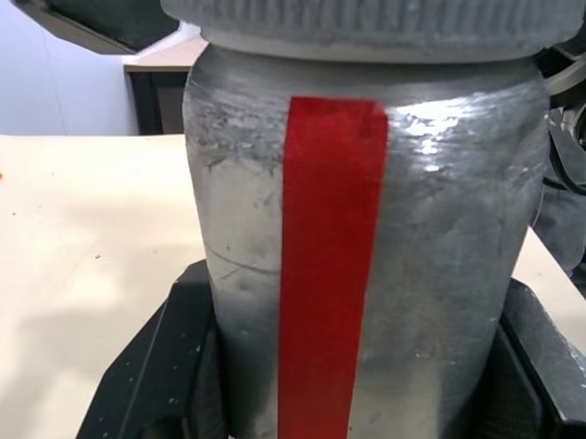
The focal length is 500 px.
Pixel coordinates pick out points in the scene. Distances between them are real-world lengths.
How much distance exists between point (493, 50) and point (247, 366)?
4.9 cm

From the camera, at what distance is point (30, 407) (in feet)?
0.951

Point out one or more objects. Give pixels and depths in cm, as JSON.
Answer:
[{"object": "jar", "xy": [353, 314], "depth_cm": 5.8}]

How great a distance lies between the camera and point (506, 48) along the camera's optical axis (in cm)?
5.4

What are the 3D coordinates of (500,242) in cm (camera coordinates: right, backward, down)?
(2.5, -5.9, 0.3)

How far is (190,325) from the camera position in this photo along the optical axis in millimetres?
69

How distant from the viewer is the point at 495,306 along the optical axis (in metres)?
0.064

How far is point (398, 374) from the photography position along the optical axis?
2.44 inches

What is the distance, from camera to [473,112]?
0.181 ft

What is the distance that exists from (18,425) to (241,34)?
30.0 centimetres

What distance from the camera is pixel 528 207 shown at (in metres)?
0.061

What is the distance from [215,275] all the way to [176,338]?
0.033ft

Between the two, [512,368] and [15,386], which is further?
[15,386]

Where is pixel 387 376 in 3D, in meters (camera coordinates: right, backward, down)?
(0.012, -0.062, 0.020)

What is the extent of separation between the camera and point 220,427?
72mm

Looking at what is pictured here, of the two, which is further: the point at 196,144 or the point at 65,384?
the point at 65,384

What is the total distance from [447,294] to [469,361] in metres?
0.013
